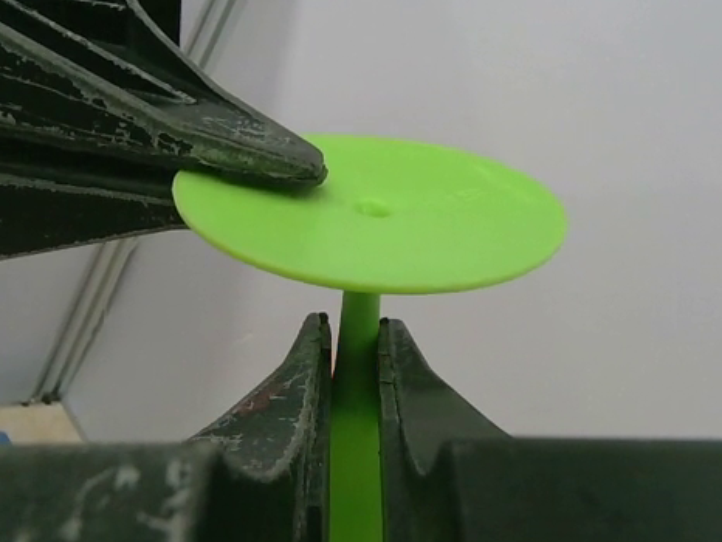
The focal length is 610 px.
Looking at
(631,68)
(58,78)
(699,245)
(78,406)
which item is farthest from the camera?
(78,406)

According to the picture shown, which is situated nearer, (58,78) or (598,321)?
(58,78)

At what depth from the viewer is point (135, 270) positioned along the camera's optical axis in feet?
2.668

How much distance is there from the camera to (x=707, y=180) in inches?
16.10

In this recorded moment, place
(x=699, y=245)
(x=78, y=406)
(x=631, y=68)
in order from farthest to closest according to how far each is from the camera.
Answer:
(x=78, y=406) → (x=631, y=68) → (x=699, y=245)

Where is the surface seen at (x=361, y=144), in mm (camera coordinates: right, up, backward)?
(0, 30, -146)

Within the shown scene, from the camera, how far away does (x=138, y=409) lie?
30.51 inches

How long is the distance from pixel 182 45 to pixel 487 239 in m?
0.748

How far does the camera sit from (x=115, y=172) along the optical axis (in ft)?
0.380

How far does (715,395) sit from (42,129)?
428mm

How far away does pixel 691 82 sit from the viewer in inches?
16.44

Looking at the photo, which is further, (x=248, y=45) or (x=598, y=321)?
(x=248, y=45)

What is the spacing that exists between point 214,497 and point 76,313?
0.867m

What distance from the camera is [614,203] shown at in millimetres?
446

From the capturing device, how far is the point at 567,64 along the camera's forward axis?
1.559 feet

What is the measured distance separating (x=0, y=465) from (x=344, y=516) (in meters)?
0.086

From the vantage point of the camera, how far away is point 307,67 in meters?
0.654

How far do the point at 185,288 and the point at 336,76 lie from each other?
12.50 inches

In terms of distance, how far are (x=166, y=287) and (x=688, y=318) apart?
592 millimetres

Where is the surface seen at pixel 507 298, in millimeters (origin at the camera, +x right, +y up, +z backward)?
(120, -22, -494)

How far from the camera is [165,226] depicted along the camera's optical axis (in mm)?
118

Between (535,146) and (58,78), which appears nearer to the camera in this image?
(58,78)

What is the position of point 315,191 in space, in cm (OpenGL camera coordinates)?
(-0.9, 1.6, -12.2)
